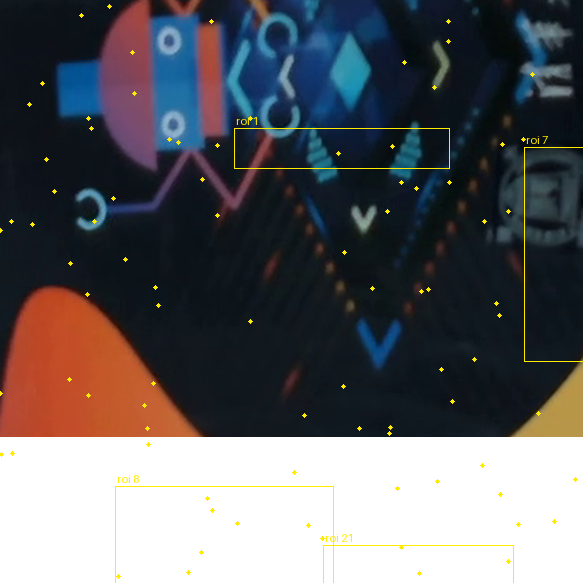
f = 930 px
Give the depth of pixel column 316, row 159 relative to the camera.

~0.147 meters.

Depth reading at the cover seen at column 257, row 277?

~0.151 meters.

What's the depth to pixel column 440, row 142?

~0.137 meters.

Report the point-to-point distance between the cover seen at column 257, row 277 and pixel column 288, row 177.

~0.017 meters.

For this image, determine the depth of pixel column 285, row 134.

~0.149 meters.

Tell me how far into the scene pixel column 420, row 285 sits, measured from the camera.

~0.139 meters.

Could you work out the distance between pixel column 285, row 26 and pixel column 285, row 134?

~0.017 meters.

